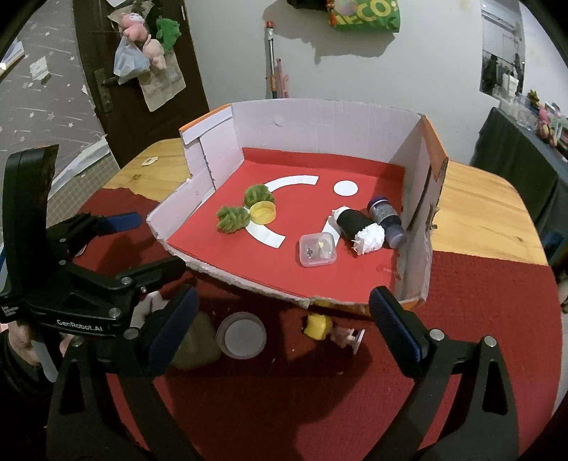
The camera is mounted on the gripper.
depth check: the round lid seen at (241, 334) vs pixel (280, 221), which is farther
Pixel (280, 221).
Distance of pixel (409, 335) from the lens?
Around 0.066 metres.
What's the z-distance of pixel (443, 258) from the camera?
Around 0.188 metres.
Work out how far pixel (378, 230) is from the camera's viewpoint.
Around 0.197 metres.
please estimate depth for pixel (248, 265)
Around 0.214 metres.
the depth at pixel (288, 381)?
Around 0.138 metres.
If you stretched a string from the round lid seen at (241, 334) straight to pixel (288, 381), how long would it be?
Around 0.056 metres.
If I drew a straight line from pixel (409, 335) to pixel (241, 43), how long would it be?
Around 1.508 metres.
